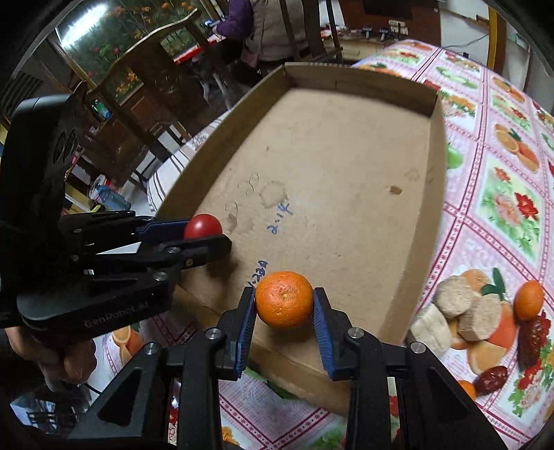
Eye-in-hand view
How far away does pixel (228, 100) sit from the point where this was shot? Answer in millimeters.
approximately 1513 mm
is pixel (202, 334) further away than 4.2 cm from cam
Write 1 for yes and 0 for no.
1
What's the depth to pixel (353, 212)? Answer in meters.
approximately 0.160 m
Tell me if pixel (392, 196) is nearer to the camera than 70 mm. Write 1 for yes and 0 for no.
0
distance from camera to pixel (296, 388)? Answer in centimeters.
approximately 9.5 cm
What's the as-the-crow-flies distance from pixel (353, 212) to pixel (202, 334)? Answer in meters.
approximately 0.135 m
